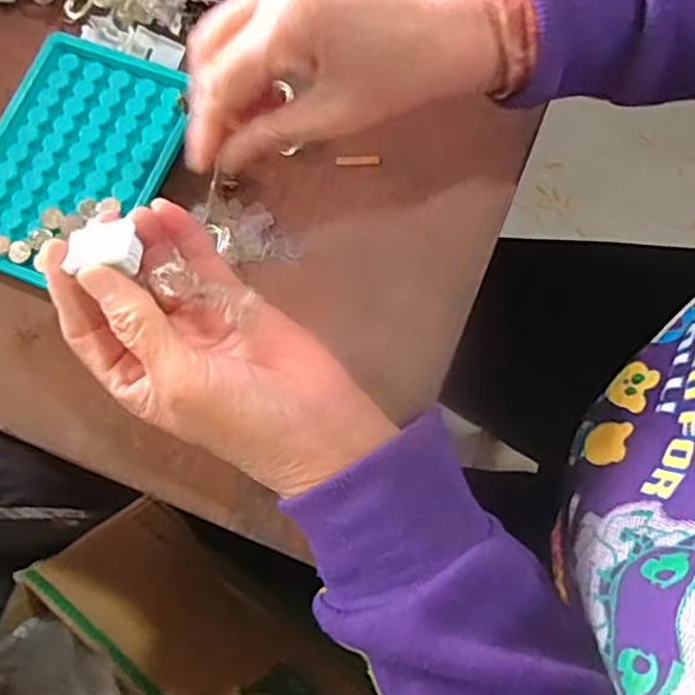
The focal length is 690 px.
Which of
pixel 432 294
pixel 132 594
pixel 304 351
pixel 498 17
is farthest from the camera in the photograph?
pixel 132 594

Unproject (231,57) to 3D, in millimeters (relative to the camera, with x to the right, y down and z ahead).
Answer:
(-44, -109, 256)

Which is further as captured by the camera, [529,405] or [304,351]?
[529,405]

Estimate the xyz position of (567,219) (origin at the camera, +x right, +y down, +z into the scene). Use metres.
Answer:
(0.362, -0.213, 1.139)

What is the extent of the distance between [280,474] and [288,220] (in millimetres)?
141

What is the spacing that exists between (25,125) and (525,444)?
42.8 cm

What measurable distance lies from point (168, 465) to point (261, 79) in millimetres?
180

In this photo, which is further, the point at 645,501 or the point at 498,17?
the point at 645,501

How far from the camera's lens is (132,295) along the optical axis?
0.853 feet

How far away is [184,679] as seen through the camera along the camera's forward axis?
0.538 metres

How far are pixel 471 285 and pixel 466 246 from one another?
0.067 ft

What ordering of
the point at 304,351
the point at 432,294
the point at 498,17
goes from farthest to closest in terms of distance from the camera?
the point at 432,294 → the point at 304,351 → the point at 498,17

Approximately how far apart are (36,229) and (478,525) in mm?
256

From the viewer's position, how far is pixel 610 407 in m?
0.361

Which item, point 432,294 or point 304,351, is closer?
point 304,351

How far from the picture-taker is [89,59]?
14.58 inches

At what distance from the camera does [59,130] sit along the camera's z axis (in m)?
0.363

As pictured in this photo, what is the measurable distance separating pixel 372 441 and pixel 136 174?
0.614 ft

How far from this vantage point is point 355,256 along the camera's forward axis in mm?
346

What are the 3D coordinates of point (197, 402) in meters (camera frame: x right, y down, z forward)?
(-0.056, 0.021, 0.259)

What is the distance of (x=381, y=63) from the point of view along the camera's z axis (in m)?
0.255

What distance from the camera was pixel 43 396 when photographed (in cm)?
33.9

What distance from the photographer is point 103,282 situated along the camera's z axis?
259 mm
